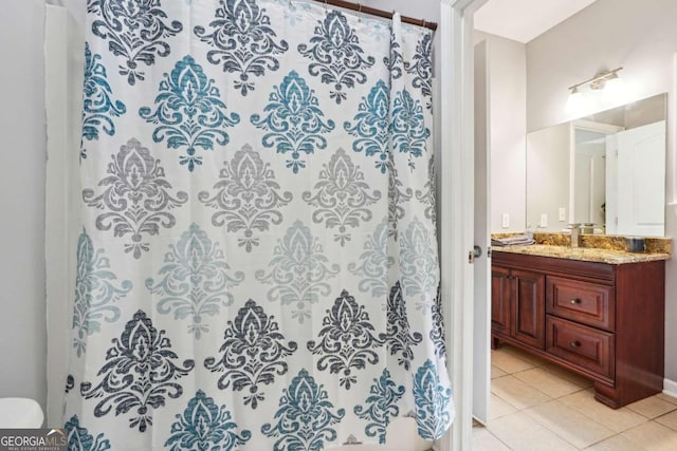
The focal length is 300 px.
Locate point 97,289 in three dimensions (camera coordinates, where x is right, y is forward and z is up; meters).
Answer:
(-0.71, 0.90, -0.19)

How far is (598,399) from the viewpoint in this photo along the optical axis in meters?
1.87

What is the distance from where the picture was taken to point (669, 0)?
6.35 ft

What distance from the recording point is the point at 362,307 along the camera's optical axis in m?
1.21

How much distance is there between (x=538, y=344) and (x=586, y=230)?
1039 mm

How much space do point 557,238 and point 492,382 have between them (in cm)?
141

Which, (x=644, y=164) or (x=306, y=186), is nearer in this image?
(x=306, y=186)

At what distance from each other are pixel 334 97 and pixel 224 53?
412mm

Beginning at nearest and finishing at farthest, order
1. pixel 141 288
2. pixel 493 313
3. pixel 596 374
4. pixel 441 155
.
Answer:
pixel 141 288
pixel 441 155
pixel 596 374
pixel 493 313

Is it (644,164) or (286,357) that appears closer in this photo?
(286,357)

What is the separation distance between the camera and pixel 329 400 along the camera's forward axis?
1157 mm

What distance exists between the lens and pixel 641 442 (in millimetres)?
1528

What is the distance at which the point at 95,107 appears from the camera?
0.90 m

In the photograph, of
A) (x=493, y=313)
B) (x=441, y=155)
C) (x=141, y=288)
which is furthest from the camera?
(x=493, y=313)

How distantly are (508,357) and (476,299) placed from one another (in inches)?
50.7

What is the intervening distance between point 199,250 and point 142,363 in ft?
1.27

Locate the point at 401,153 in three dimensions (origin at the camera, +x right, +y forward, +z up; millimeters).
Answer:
(256, 1234, 293)

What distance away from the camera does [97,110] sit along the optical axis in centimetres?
91

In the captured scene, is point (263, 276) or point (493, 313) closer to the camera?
point (263, 276)

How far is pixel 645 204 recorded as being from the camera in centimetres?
210

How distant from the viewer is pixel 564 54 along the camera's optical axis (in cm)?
263

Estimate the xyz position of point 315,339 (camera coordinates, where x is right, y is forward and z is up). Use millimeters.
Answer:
(-86, 1145, -431)

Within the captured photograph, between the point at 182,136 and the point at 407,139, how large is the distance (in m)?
0.84
